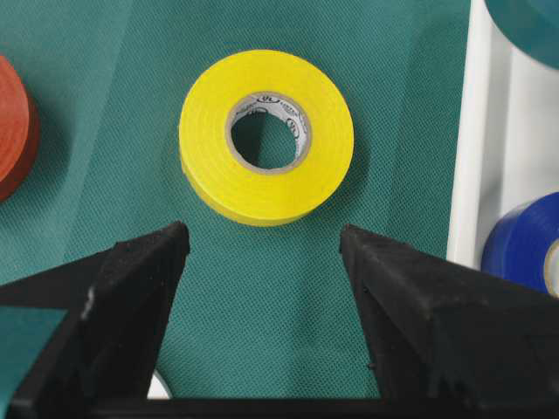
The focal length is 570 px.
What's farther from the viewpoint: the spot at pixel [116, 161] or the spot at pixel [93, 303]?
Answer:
the spot at pixel [116, 161]
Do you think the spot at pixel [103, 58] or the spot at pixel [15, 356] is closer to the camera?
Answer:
the spot at pixel [15, 356]
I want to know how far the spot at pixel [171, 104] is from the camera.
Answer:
~25 cm
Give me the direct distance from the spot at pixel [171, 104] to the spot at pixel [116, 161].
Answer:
~4 cm
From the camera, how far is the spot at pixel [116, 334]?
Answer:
~10 cm
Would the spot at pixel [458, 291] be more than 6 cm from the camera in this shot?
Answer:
yep
